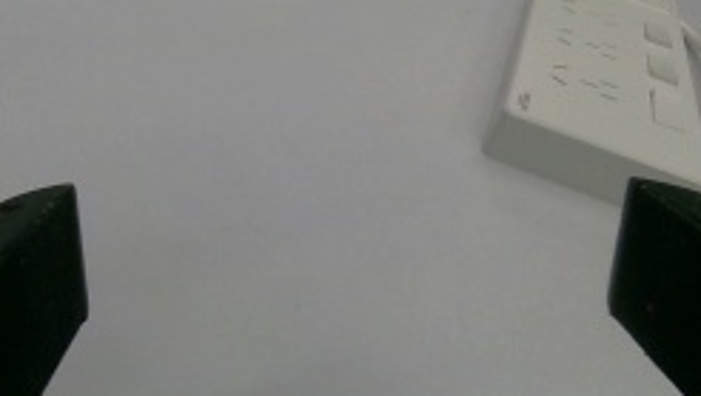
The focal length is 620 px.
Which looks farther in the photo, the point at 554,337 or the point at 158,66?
the point at 158,66

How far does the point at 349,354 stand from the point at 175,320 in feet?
0.18

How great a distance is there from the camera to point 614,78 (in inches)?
12.18

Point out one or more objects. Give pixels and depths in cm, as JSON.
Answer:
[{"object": "strip", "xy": [602, 75], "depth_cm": 30.9}]

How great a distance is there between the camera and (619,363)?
0.21 m

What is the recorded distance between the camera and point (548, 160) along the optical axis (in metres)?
0.27

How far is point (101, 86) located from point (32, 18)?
2.60 inches

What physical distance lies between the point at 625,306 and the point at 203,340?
12.0 cm

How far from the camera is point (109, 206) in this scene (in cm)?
21.0

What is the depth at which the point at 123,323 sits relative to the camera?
0.587 ft

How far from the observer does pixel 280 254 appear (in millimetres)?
212

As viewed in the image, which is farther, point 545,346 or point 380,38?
point 380,38

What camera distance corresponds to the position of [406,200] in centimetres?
24.7

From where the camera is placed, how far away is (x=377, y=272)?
0.711 ft

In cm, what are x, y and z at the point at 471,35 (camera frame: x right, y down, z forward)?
(7.0, -9.5, 36.8)

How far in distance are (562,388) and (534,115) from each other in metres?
0.12

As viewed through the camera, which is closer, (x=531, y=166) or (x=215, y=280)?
(x=215, y=280)

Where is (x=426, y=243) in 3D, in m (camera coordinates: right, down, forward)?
(0.027, 0.017, 0.233)
